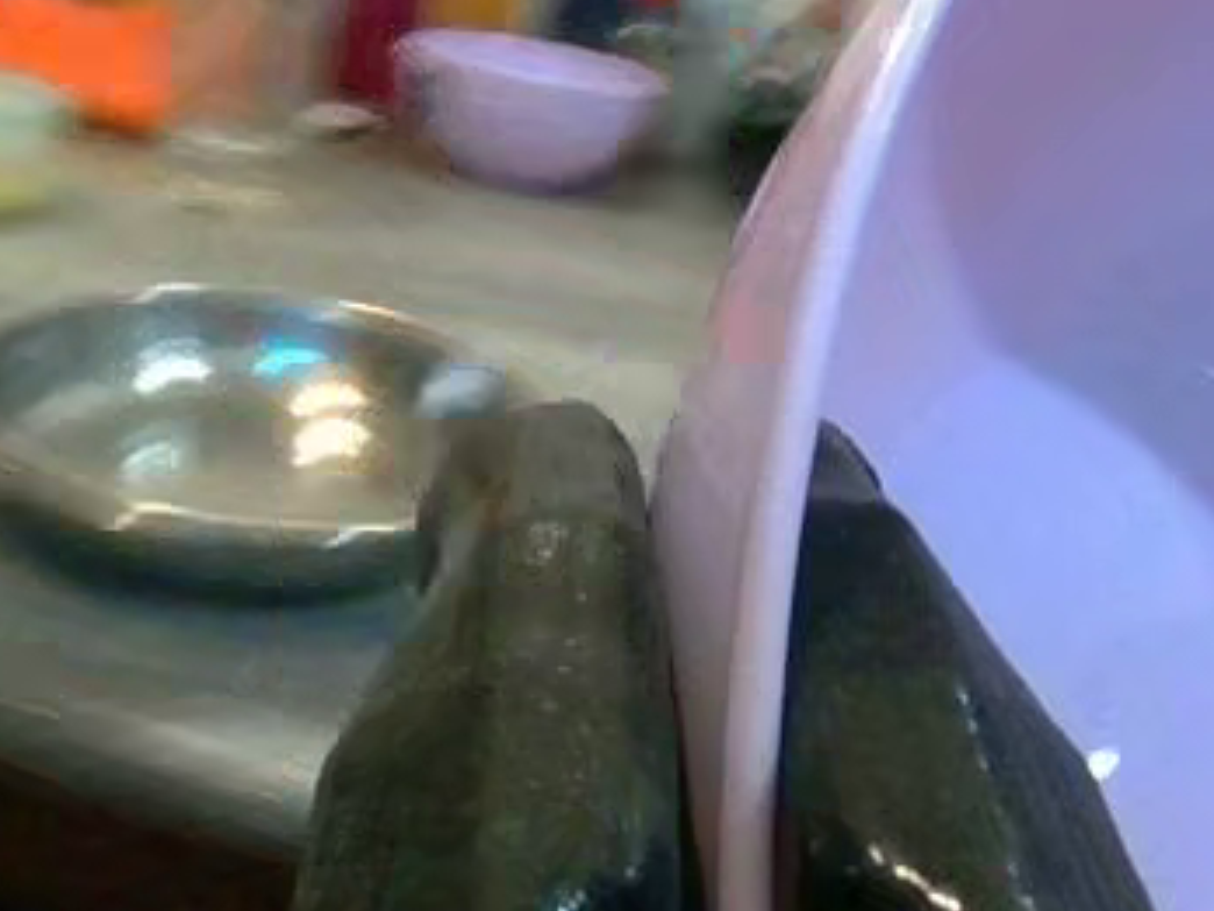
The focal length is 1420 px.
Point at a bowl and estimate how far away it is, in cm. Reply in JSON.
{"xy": [525, 113], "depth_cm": 72.1}
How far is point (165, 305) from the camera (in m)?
0.412
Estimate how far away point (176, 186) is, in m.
0.620
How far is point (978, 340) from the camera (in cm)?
12.0
